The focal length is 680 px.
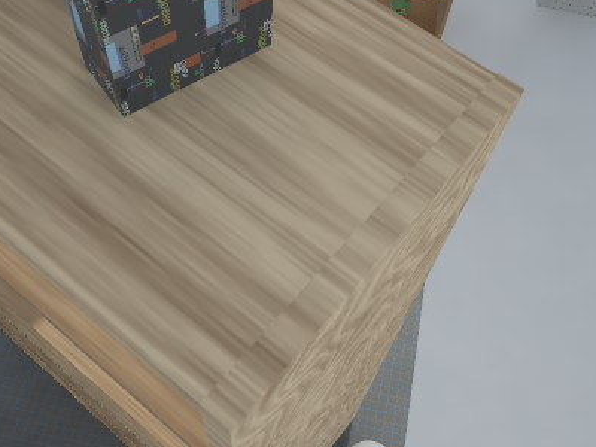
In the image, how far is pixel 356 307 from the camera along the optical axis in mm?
331

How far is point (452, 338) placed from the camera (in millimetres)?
1947

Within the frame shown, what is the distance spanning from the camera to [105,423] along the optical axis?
90.8 centimetres

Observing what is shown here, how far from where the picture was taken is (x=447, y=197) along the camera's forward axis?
1.177ft

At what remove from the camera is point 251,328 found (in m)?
0.279

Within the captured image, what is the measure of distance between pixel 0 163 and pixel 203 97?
0.098 meters

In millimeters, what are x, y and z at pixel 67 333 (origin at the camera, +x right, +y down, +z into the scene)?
(-139, 66, 413)

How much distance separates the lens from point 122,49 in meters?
0.295

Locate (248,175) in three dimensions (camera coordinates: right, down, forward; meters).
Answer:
(-0.023, -0.022, 0.316)

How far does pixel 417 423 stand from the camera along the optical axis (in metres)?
1.820

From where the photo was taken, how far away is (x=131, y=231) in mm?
298

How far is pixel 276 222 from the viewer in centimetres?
30.5

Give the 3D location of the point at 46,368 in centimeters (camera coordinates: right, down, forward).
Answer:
(-34.6, 20.0, 94.0)
